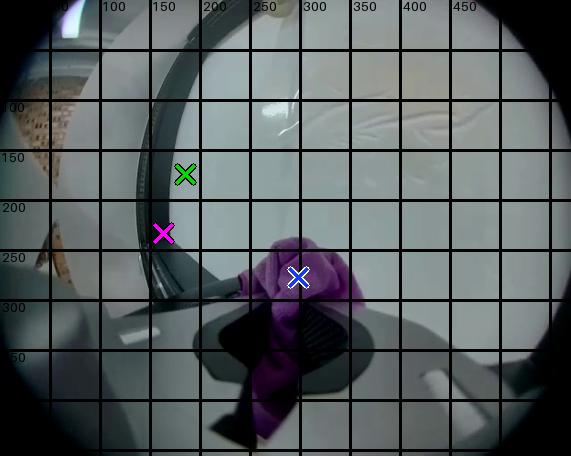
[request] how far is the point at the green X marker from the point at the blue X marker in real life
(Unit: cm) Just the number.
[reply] 33.7
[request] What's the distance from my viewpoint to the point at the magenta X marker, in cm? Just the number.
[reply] 32.0
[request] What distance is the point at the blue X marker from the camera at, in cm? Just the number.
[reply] 8.7
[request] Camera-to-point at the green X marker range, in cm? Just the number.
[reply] 26.2
